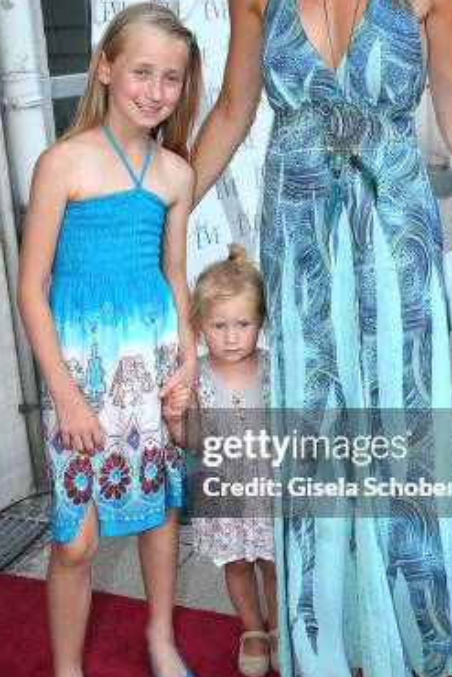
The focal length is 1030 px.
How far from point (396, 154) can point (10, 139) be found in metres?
1.60

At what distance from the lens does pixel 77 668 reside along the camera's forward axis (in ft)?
8.17

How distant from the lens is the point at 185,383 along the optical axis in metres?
2.36

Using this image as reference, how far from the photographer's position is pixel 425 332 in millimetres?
2280

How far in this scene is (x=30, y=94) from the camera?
330 cm

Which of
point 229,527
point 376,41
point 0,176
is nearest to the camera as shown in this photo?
point 376,41

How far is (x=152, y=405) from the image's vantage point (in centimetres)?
231

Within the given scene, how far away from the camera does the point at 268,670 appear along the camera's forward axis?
8.80ft

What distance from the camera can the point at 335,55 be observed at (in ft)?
7.05

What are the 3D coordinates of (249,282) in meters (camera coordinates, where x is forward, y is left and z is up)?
(2.37, -0.05, 0.13)

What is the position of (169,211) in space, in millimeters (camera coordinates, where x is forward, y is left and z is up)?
(2326, 128, 287)

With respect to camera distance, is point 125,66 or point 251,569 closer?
point 125,66

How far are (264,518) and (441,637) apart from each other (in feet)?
1.62

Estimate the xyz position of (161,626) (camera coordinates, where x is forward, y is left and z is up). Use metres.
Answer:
(2.59, 0.16, -0.71)

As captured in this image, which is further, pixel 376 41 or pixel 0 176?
pixel 0 176

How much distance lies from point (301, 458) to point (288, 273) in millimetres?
428

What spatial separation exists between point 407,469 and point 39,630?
1.19m

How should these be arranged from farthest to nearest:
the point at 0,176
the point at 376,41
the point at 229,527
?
the point at 0,176 > the point at 229,527 > the point at 376,41

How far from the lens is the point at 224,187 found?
4.09 metres

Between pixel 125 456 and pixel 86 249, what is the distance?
466 millimetres

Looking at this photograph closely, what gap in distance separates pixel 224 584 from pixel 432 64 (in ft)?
5.44

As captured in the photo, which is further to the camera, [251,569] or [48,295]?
[251,569]

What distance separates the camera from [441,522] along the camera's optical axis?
2.34 meters
